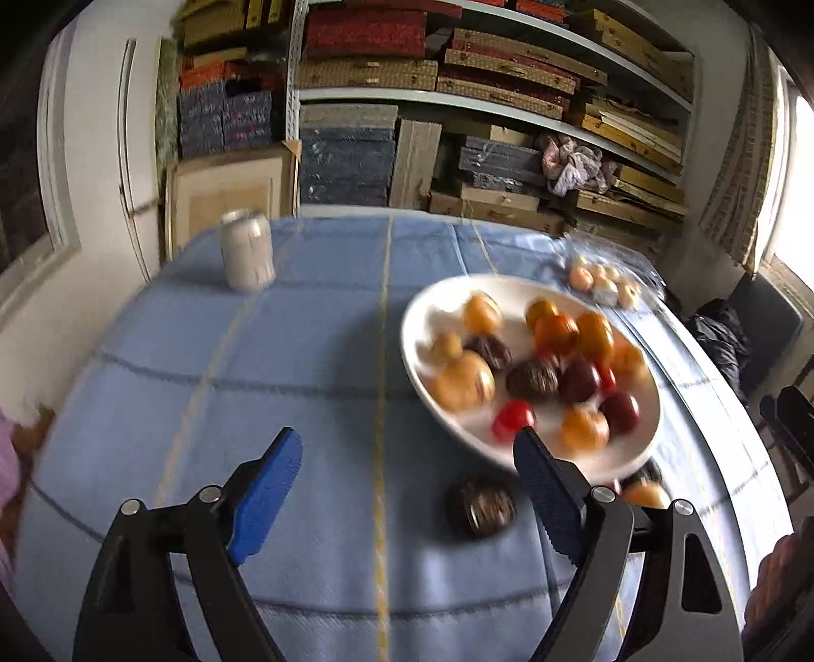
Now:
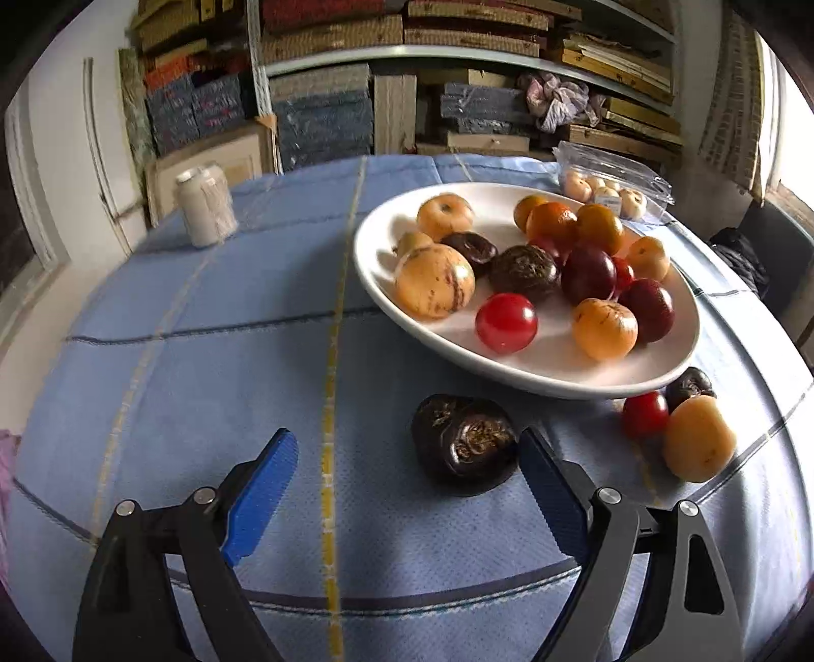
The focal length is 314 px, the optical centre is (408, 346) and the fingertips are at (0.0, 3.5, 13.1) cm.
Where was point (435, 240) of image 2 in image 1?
[465, 343]
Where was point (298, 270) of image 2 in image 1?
[340, 341]
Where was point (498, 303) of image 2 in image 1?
[511, 411]
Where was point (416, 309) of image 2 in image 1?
[449, 405]
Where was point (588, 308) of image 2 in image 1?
[574, 416]
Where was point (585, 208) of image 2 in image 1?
[585, 317]
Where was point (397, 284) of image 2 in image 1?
[436, 382]
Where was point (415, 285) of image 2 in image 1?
[451, 388]
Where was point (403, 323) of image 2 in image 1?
[438, 417]
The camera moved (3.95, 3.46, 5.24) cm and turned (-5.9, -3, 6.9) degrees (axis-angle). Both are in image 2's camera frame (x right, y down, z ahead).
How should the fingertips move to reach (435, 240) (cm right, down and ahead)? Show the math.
In image 1: (465, 343)
Lens distortion: too large to triangulate
Depth ~ 23.6 cm
Right of the camera ~ 2.1 cm
Down from the camera ~ -8.4 cm
From the fingertips = (right, down, depth) - fingertips = (2.1, -8.4, 23.6) - (0.0, 3.5, 13.1) = (2.1, -11.9, 10.5) cm
Would the fingertips close on that exact spot? no
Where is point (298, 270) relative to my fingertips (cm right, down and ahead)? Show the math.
In image 1: (340, 341)
Lens distortion: too large to triangulate
Depth ~ 24.0 cm
Right of the camera ~ -9.0 cm
Down from the camera ~ -6.3 cm
From the fingertips = (right, down, depth) - fingertips = (-9.0, -6.3, 24.0) - (0.0, 3.5, 13.1) = (-9.0, -9.8, 10.9) cm
Would the fingertips close on that exact spot? no
